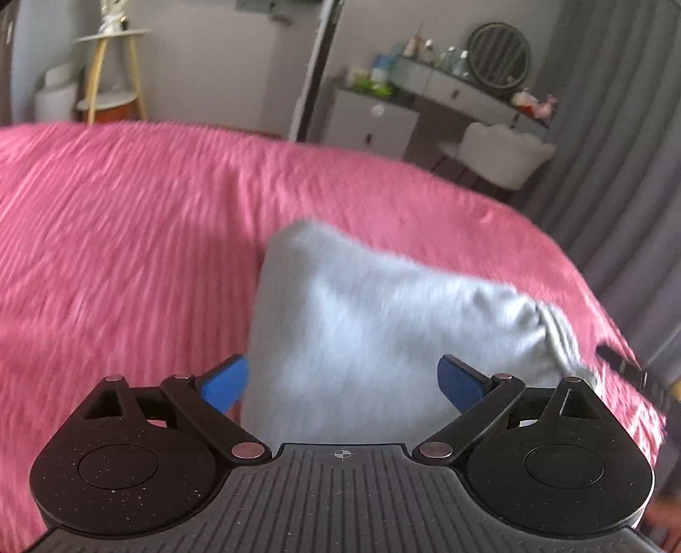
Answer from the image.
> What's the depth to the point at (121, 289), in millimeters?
243 mm.
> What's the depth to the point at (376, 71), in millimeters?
1430 mm.
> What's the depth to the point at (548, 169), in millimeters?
1405 mm.
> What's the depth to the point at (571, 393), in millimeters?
77 mm.
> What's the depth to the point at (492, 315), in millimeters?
289 mm.
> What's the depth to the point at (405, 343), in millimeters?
254 mm.
